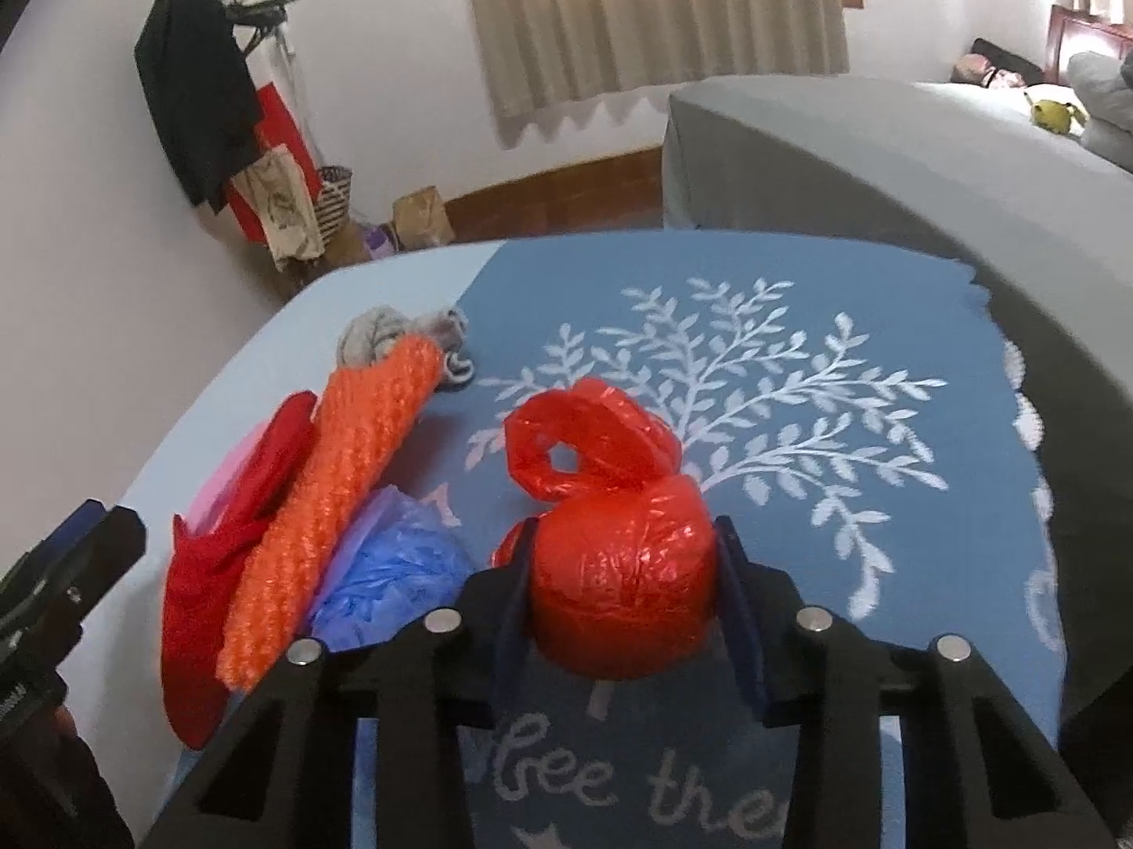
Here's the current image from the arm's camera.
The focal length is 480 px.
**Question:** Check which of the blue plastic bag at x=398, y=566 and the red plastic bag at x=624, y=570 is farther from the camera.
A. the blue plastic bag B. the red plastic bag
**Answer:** A.

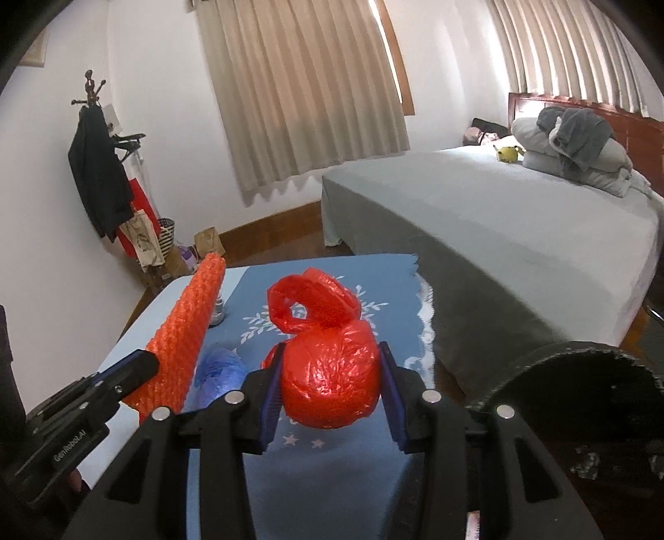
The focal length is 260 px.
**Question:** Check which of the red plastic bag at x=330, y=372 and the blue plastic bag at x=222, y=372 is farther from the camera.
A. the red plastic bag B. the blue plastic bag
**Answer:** B.

